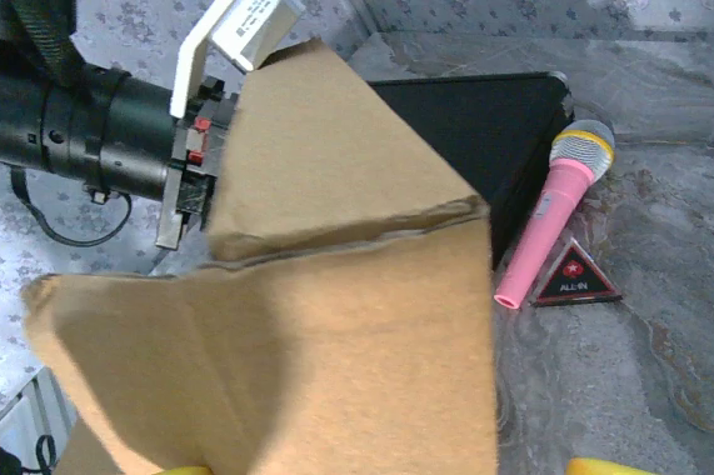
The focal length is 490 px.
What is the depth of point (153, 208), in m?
0.73
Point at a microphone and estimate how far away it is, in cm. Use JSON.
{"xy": [583, 150], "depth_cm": 40.1}
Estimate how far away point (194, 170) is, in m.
0.22
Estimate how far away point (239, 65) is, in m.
0.21
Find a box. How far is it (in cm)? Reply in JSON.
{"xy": [271, 399], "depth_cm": 7.7}
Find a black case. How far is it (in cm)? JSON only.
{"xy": [494, 125], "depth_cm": 43.4}
